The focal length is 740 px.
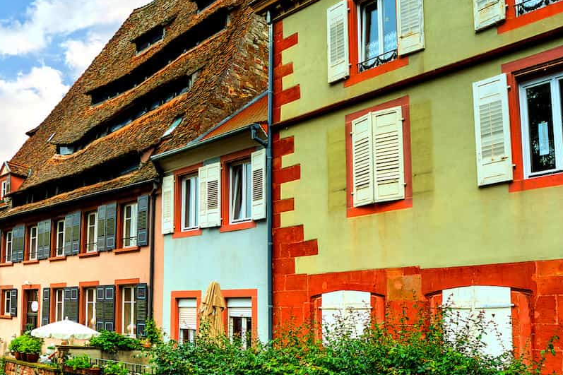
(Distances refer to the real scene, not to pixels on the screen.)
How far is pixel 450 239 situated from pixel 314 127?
11.9ft

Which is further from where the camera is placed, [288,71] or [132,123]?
[132,123]

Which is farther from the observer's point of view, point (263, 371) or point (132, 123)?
point (132, 123)

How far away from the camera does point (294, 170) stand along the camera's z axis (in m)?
13.0

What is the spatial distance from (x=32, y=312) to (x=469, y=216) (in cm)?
2008

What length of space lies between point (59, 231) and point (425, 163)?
17406mm

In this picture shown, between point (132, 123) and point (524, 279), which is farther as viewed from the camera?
point (132, 123)

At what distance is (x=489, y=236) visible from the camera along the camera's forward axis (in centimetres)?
948

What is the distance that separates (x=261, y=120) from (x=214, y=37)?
7846 millimetres

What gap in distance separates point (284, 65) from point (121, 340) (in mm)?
8056

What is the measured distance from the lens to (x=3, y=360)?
2043cm

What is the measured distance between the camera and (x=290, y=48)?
13.5 m

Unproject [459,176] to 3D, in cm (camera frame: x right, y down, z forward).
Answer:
(239, -15, 994)

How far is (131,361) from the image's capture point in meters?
16.9

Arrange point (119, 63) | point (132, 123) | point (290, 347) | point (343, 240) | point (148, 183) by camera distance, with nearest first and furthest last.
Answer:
point (290, 347)
point (343, 240)
point (148, 183)
point (132, 123)
point (119, 63)

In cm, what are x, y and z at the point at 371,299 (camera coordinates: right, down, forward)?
(134, 167, 1107)

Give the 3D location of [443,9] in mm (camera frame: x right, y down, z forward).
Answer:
(2305, -2538, 10514)

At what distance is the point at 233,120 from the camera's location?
1694cm

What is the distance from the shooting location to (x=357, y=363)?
822 cm

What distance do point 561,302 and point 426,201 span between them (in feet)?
8.00

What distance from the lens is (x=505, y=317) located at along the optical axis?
360 inches

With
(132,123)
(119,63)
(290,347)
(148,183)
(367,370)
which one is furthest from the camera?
(119,63)

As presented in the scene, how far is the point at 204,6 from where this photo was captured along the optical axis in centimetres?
2384
